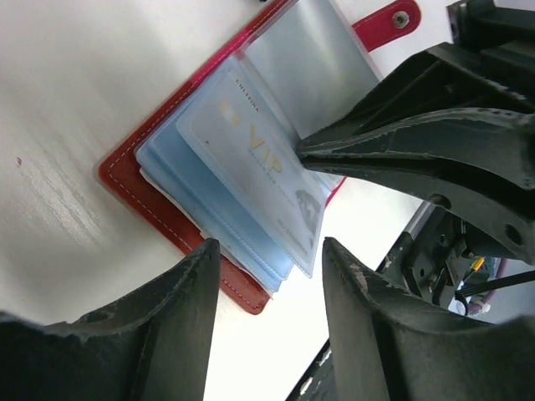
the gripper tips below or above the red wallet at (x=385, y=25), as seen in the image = Below
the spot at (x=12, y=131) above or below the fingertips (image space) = Above
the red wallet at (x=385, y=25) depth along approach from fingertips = 13.3 centimeters
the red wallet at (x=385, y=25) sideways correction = Right 6.8 centimeters
